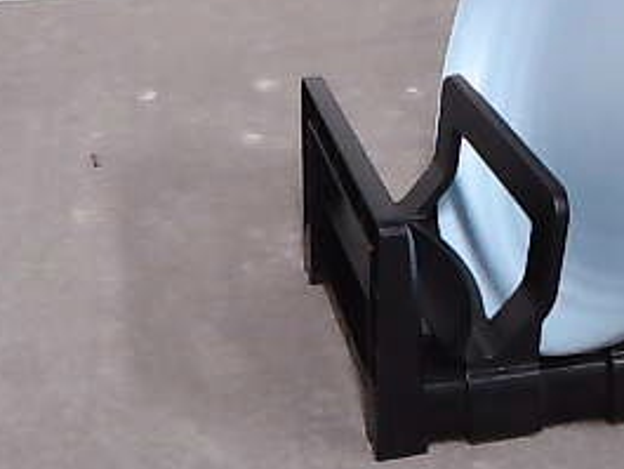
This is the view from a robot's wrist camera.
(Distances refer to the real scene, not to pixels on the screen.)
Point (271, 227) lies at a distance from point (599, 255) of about 5.8 inches.
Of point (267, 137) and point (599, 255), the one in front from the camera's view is point (599, 255).
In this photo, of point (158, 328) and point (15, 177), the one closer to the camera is point (158, 328).
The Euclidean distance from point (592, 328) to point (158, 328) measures 6.0 inches.
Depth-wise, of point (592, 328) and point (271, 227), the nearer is point (592, 328).
